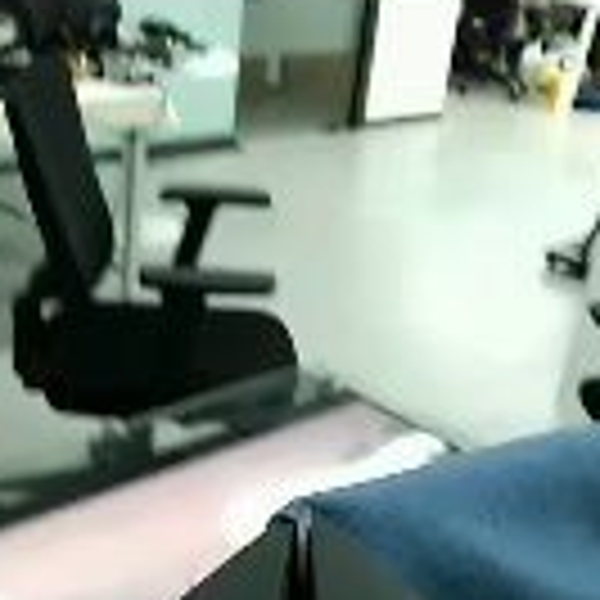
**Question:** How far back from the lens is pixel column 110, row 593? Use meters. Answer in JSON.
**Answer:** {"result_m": 1.07}

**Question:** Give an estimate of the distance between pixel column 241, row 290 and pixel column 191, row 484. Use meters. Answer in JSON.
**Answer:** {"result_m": 0.62}

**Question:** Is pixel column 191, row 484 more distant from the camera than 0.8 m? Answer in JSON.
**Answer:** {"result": true}

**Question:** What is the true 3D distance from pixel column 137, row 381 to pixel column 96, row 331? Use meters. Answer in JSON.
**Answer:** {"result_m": 0.20}

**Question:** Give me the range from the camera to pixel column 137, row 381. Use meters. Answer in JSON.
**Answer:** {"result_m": 1.90}

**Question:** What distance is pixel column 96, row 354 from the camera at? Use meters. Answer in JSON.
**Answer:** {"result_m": 1.97}

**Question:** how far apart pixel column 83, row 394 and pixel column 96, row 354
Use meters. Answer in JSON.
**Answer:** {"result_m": 0.11}

